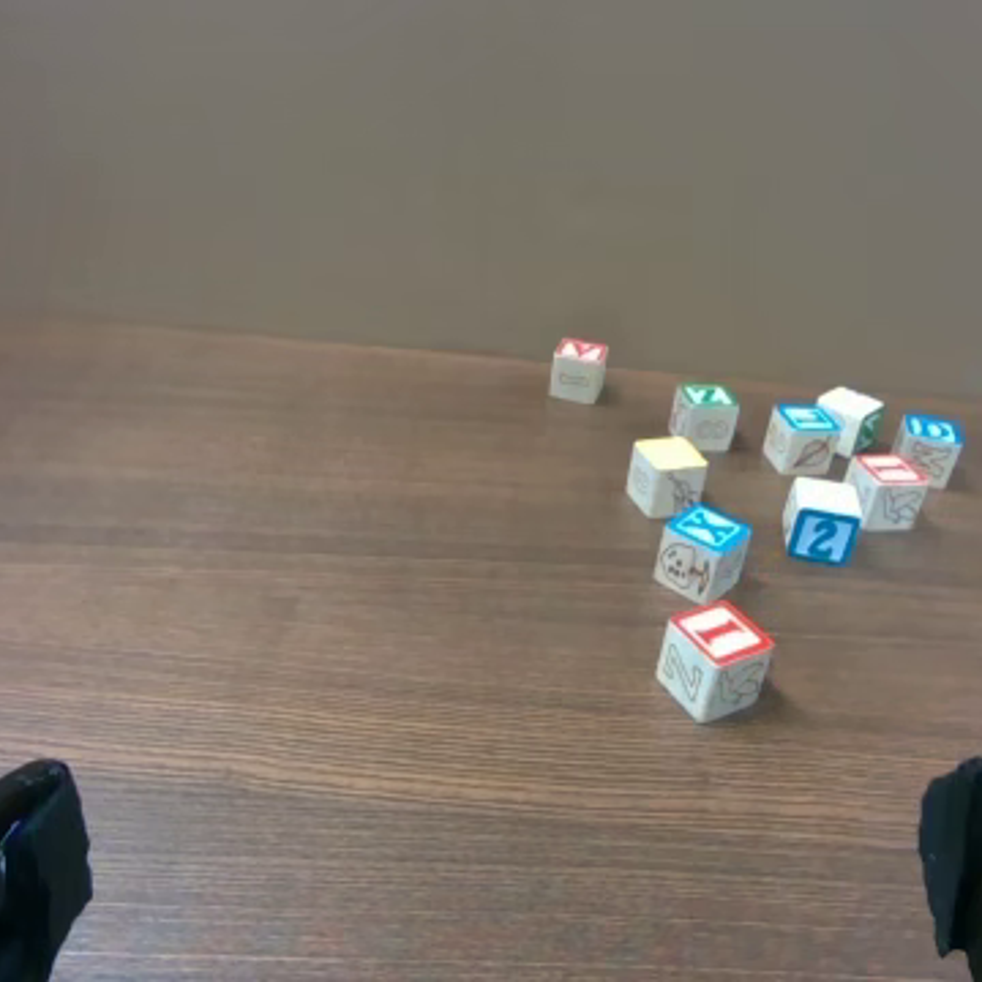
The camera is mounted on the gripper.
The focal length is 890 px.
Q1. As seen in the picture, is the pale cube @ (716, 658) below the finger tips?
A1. no

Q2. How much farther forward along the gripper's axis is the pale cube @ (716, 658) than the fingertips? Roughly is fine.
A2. 8 in

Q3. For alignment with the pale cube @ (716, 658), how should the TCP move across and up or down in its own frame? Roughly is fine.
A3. right by 3 in / down by 5 in

